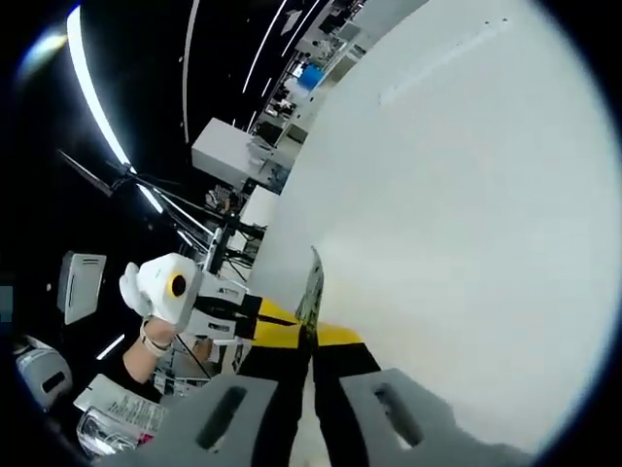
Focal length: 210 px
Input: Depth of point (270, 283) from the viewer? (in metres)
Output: 0.367 metres
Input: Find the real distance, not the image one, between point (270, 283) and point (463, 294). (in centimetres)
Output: 32.9 centimetres
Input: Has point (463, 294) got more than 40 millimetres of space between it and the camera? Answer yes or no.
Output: Yes
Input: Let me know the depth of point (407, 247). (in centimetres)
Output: 13.3 centimetres
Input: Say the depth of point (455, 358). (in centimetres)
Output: 6.8 centimetres
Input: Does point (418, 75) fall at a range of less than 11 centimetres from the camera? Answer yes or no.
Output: No
